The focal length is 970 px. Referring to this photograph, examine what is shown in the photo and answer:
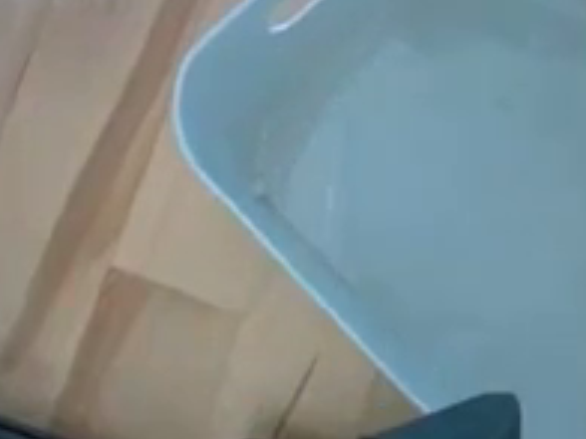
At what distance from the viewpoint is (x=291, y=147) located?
0.332 metres

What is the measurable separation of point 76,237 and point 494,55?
0.496ft

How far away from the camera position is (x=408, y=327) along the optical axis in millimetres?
323

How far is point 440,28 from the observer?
0.331 meters

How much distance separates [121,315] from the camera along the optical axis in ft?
1.087

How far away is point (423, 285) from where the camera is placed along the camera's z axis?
1.063 feet

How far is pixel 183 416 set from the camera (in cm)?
32.7

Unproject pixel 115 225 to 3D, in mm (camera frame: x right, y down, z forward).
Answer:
(-56, 3, 334)

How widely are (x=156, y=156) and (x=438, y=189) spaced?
0.093 m

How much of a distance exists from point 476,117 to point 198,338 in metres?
0.119

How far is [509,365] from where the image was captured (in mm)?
320

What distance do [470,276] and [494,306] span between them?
0.013 m

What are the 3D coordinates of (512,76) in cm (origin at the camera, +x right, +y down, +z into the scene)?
(7.6, -4.9, 32.8)

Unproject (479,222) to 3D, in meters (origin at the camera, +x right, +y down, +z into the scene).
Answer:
(0.064, 0.001, 0.325)

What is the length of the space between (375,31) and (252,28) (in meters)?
0.079

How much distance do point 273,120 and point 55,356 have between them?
10.4 centimetres

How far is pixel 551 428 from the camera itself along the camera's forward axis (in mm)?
317

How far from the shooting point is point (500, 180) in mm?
325
